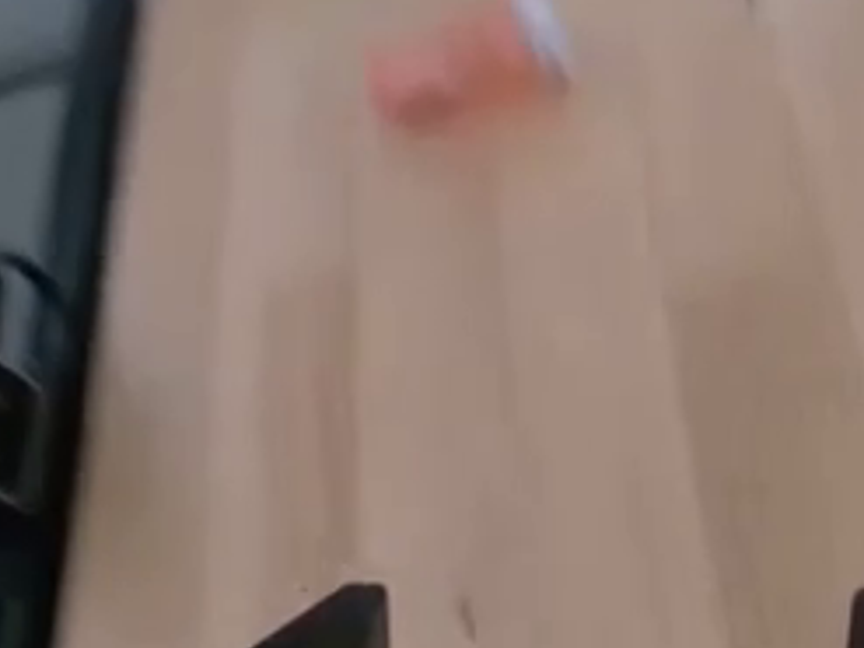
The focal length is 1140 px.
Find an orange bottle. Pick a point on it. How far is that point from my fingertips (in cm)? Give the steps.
Where the fingertips would meet: at (636, 628), depth: about 10.9 cm
Orange bottle: at (480, 64), depth: about 37.7 cm
Ahead = object depth - fingertip depth = 37.7 - 10.9 = 26.8 cm
Right of the fingertips: about -2.5 cm
Down from the fingertips: about -14.1 cm
Distance = sqrt(ahead^2 + right^2 + down^2) = sqrt(26.8^2 + (-2.5)^2 + (-14.1)^2) = 30.4 cm
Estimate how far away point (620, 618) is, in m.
0.281
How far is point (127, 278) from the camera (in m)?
0.389
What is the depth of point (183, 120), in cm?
42.0
